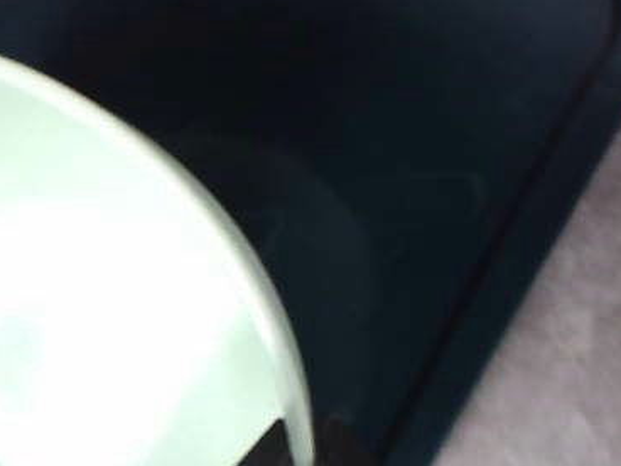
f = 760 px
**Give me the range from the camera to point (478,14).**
Looks like 0.175 metres.

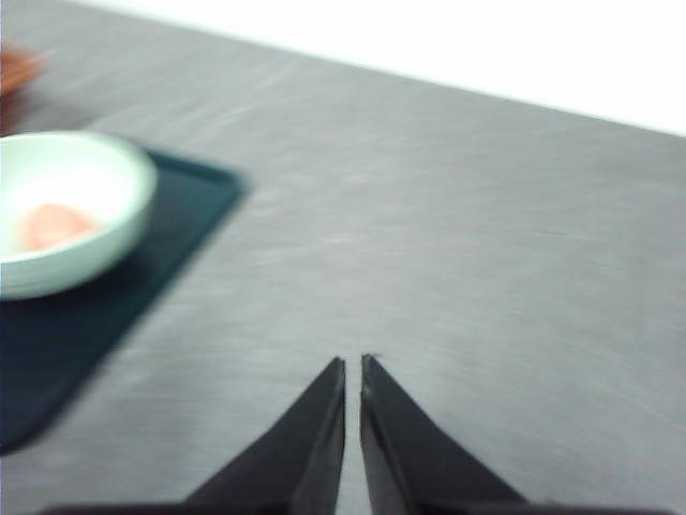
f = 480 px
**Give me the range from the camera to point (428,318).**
Looks like 0.337 metres.

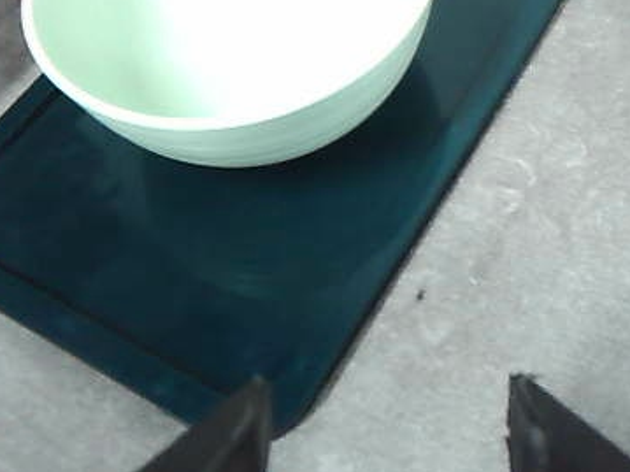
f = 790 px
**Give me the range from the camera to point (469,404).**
Looks like 0.236 metres.

